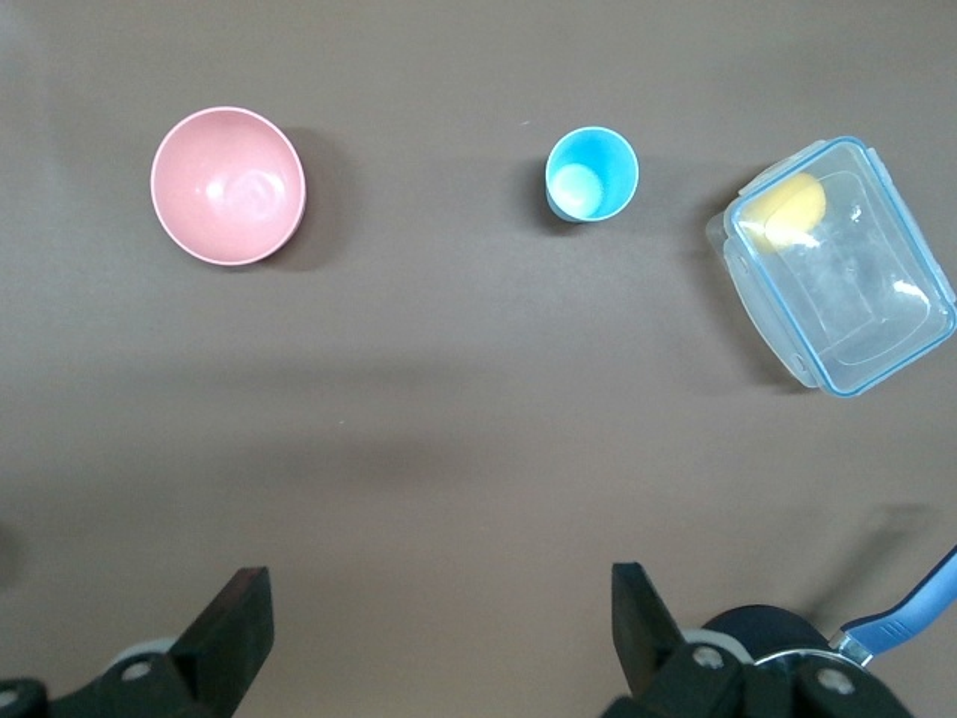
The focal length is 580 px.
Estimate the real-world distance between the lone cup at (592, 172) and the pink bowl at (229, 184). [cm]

34.6

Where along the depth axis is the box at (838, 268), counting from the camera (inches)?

20.0

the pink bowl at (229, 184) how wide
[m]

0.138

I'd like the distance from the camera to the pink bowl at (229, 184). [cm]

54.7

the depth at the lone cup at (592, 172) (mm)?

548

